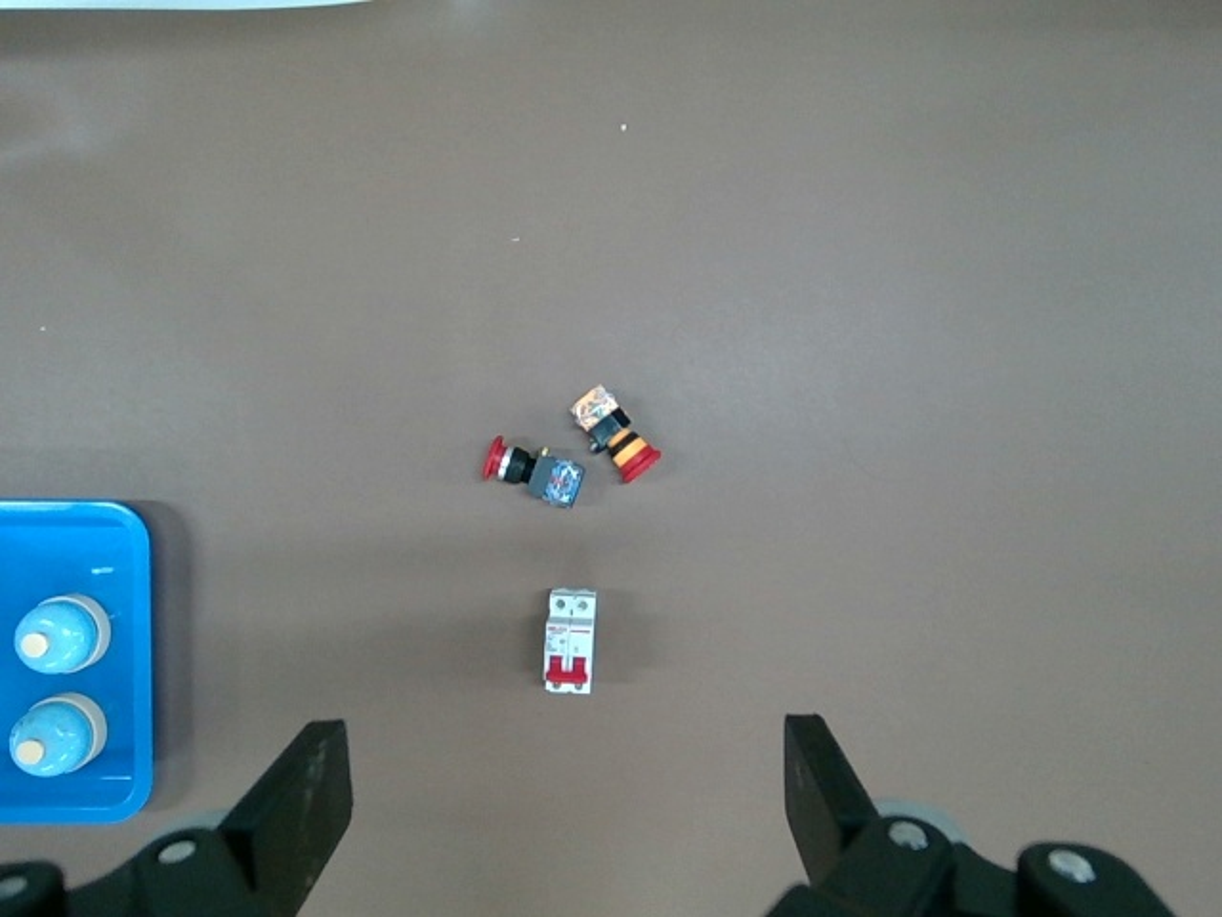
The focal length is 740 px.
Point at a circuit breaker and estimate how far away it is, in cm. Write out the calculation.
Position in the image: (569, 640)
Opposite edges: (566, 692), (572, 589)
Span in pixels = √((572 - 566)² + (692 - 589)²) = 103 px
Physical span ≈ 7.7 cm
Depth = focal length · physical span / span in pixels = 740 · 7.7 / 103 = 55.3 cm
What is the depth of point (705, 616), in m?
0.618
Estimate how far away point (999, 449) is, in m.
0.611
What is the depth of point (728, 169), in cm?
60.5
